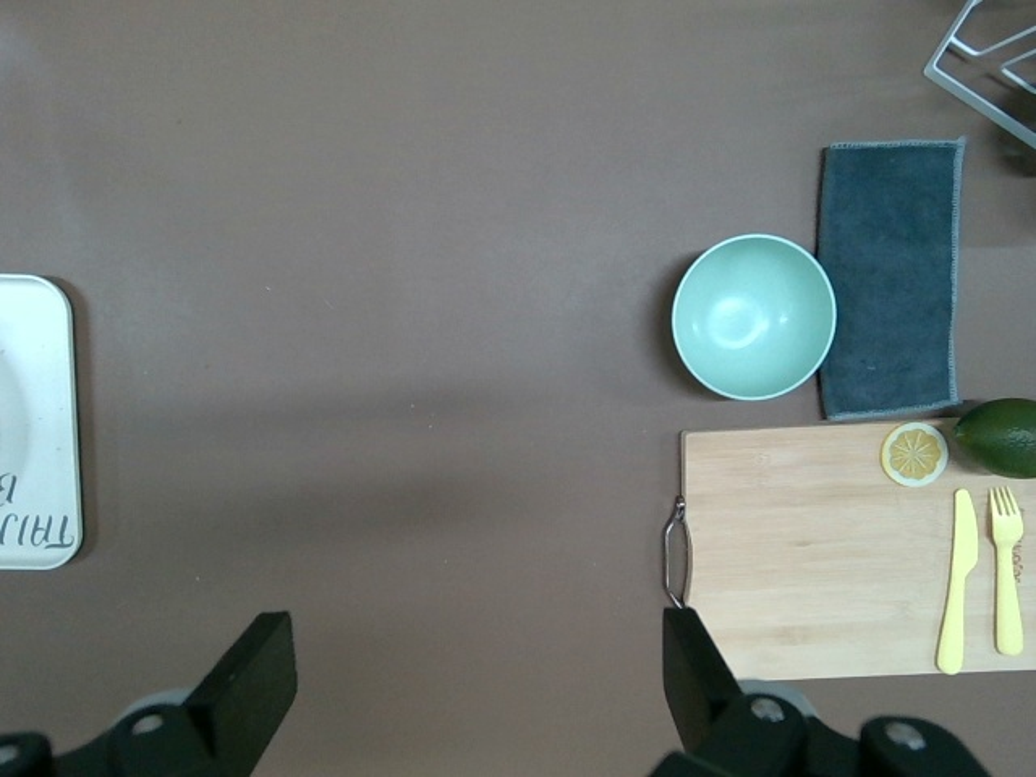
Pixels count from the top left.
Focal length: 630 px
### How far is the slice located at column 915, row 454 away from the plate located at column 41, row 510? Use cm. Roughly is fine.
79 centimeters

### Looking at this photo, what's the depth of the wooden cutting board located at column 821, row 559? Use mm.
563 millimeters

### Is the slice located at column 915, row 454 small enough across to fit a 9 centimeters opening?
yes

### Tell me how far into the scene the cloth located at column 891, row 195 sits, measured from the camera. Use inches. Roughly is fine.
21 inches

